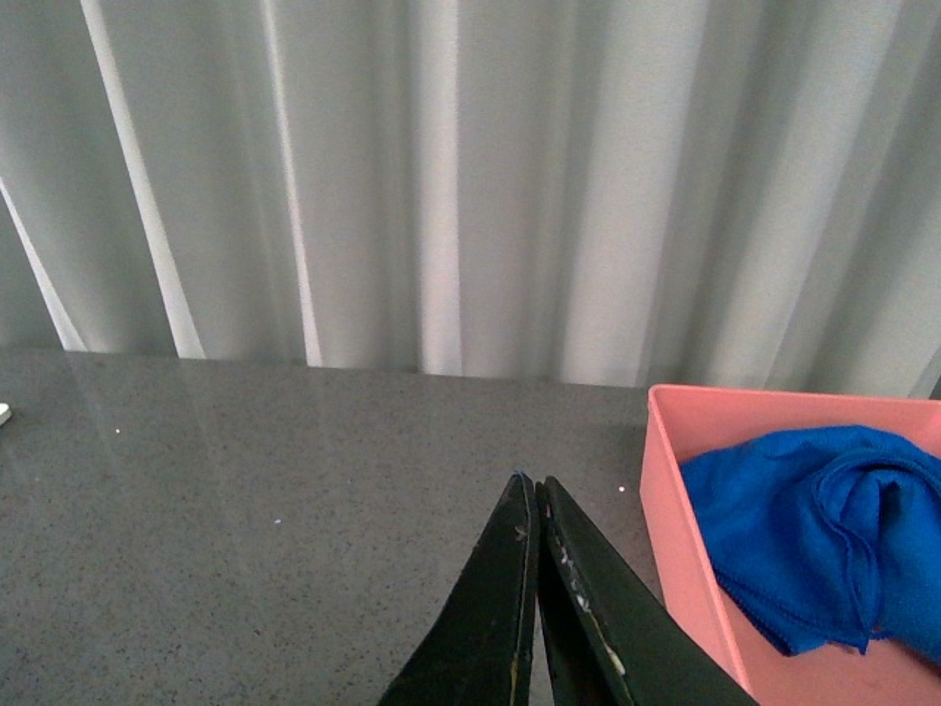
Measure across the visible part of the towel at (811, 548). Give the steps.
True size ≈ 16.3 cm
Endpoints: (811, 428), (811, 647)
Size in the image = 647 − 428 = 219 px
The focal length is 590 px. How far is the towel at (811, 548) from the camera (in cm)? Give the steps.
Distance = focal length × true size / size in the image = 590 × 16.3 / 219 = 43.9 cm
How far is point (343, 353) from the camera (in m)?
0.71
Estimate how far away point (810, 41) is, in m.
0.50
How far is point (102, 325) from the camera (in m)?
0.71
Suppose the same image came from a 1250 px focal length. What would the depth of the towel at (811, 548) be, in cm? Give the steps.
Distance = focal length × true size / size in the image = 1250 × 16.3 / 219 = 93.0 cm
